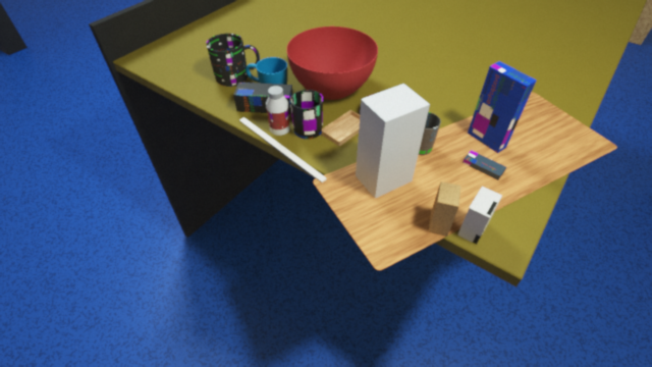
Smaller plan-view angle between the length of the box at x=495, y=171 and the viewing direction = 50 degrees
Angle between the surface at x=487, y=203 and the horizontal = 0 degrees
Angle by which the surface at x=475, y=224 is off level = 90 degrees
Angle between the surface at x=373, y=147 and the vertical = 0 degrees
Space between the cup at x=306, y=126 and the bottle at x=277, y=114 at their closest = 0.7 cm
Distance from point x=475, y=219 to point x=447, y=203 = 5.8 cm
